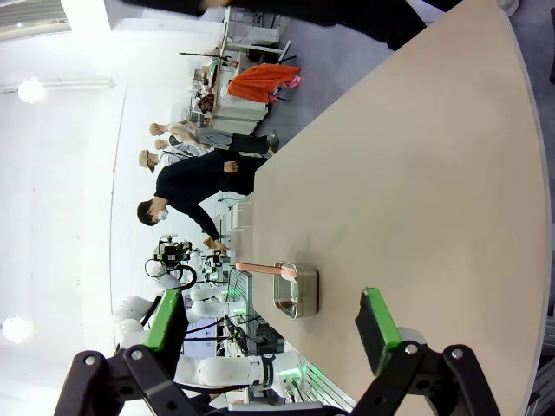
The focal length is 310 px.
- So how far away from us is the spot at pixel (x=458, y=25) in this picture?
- It's roughly 30.8 centimetres from the lens.
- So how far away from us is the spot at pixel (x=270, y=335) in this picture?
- It's roughly 244.2 centimetres from the lens.
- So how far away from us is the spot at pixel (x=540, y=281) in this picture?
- It's roughly 21.9 centimetres from the lens.
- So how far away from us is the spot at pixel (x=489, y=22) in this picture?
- It's roughly 25.8 centimetres from the lens.
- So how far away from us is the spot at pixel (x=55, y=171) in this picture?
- It's roughly 381.8 centimetres from the lens.
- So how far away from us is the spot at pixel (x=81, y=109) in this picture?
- It's roughly 395.2 centimetres from the lens.
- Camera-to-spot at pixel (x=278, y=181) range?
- Depth: 102.7 centimetres.
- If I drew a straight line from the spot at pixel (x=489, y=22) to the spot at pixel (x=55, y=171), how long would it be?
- 505.6 centimetres
